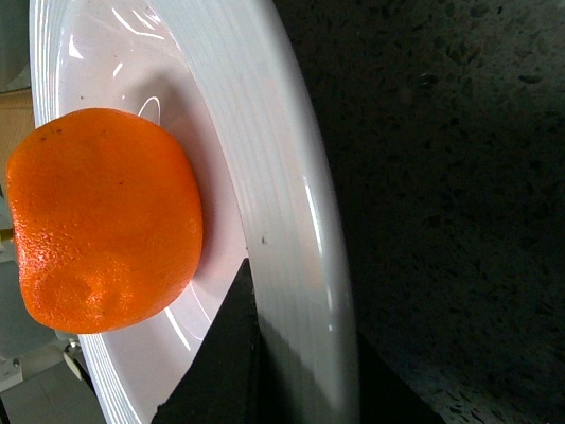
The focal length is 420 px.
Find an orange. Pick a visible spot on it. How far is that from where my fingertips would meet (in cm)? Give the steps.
Where the fingertips would meet: pixel (259, 269), depth ~ 10.0 cm
Orange: pixel (104, 198), depth ~ 12.2 cm
Ahead = object depth - fingertip depth = 12.2 - 10.0 = 2.2 cm
Right of the fingertips ~ -4.3 cm
Down from the fingertips ~ -1.6 cm
Total distance = sqrt(ahead**2 + right**2 + down**2) = sqrt(2.2**2 + (-4.3)**2 + (-1.6)**2) = 5.1 cm
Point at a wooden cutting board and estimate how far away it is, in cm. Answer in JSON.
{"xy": [12, 127], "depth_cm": 31.5}
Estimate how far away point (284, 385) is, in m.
0.069
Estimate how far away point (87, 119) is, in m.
0.133
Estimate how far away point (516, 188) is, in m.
0.078
